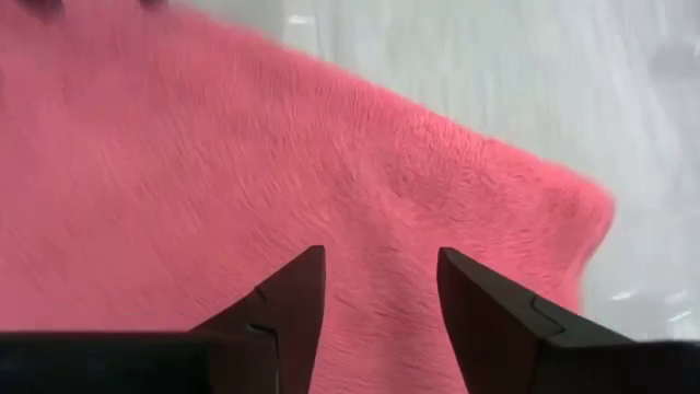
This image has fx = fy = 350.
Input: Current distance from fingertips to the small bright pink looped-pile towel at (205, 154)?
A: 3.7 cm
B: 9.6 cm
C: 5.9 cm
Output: B
